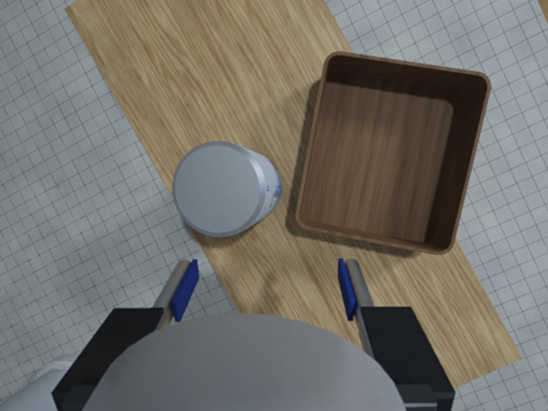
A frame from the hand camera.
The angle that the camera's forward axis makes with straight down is 9°.
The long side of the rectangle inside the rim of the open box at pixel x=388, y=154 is 15 cm.
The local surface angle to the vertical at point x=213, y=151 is 90°.
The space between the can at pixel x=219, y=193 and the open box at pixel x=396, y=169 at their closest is 2 cm.
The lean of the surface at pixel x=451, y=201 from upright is 0°.
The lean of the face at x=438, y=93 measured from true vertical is 90°.
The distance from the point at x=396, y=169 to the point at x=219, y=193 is 19 cm.
